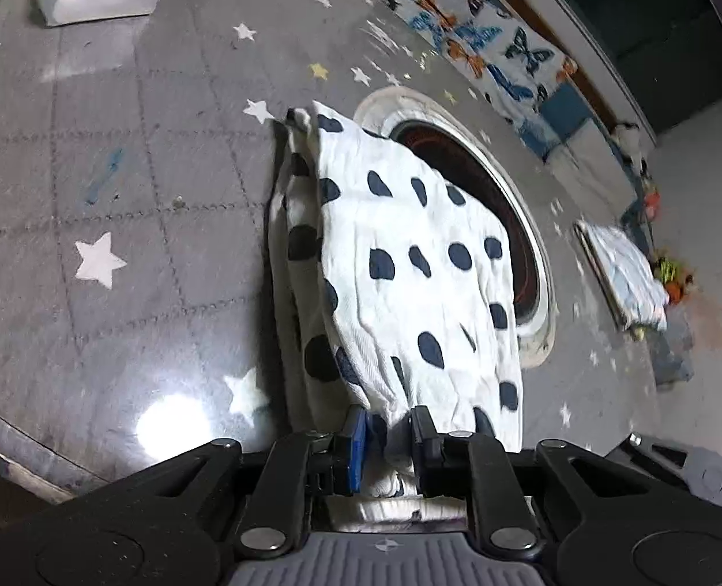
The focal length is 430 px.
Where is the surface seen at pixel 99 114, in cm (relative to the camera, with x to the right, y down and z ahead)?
(-14.3, -9.8, 18.6)

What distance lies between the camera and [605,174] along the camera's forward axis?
6.552 feet

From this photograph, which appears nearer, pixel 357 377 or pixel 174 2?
pixel 357 377

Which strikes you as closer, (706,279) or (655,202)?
(706,279)

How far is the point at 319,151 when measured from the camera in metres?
0.23

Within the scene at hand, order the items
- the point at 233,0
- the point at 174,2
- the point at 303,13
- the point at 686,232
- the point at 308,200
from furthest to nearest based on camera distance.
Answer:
the point at 686,232, the point at 303,13, the point at 233,0, the point at 174,2, the point at 308,200

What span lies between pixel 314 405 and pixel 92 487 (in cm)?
10.0

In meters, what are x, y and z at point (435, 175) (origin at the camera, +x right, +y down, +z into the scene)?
(0.055, -0.089, 0.310)

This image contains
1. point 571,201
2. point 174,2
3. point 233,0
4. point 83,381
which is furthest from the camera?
point 571,201

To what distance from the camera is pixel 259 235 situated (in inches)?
8.99

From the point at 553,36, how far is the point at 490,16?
2.526ft

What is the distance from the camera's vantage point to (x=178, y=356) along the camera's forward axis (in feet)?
0.57

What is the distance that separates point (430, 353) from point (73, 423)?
0.543 feet

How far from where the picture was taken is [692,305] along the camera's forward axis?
5.879 ft

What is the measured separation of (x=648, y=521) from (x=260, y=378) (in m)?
0.17

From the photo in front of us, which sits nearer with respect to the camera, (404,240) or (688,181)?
(404,240)

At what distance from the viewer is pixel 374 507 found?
158mm

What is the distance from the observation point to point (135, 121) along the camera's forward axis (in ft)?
0.66

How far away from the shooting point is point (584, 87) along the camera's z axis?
208.6cm

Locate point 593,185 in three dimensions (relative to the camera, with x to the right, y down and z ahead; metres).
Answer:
(1.245, -0.595, 2.020)

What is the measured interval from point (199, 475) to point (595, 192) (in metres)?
2.42

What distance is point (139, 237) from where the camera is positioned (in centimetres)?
18.1

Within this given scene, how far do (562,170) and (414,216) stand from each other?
2.08m
